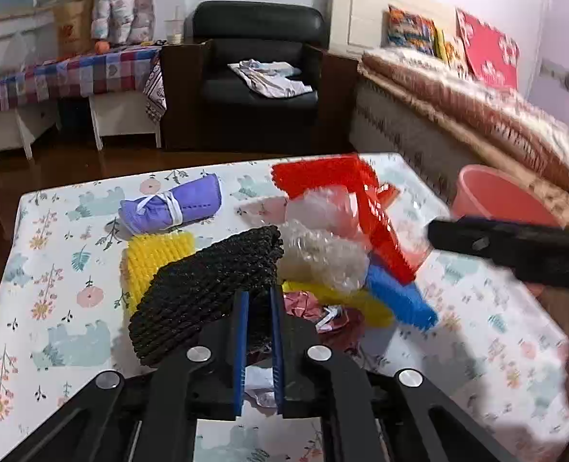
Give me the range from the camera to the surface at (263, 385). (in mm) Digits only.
155

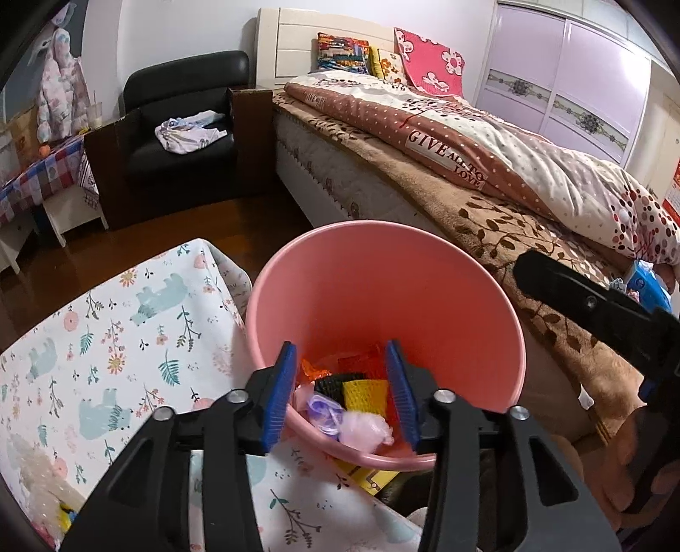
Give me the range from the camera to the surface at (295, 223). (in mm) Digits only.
1094

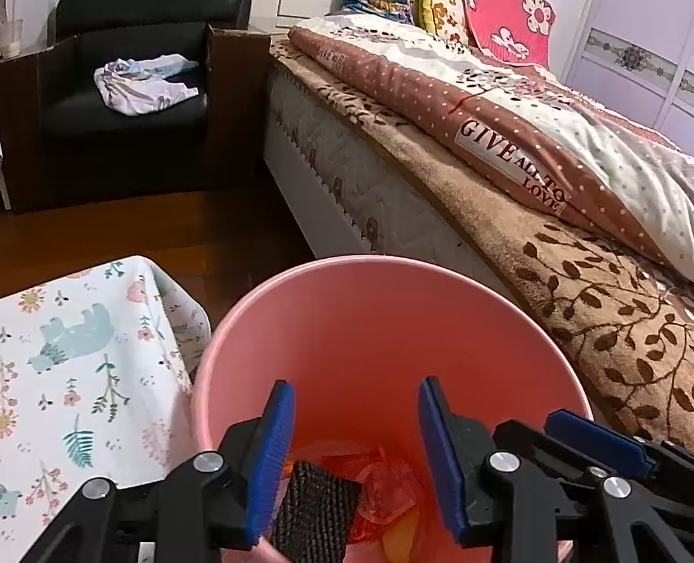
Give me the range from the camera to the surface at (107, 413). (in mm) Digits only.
176

